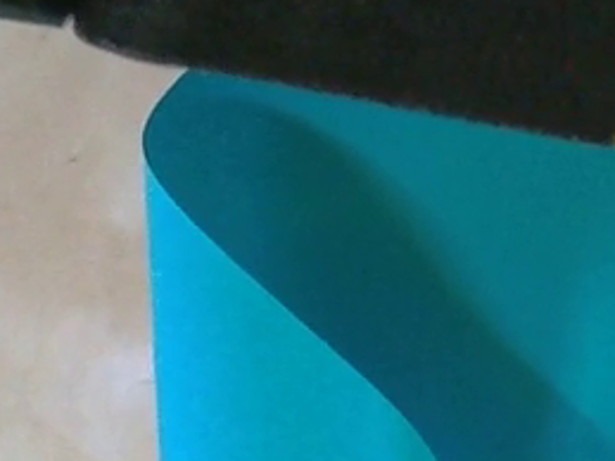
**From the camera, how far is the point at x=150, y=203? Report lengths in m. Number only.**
0.136

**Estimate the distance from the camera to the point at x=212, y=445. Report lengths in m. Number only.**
0.112

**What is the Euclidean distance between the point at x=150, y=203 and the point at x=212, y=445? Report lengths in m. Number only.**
0.039

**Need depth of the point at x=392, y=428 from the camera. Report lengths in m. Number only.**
0.102

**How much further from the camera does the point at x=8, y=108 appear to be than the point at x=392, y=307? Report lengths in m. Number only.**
0.056

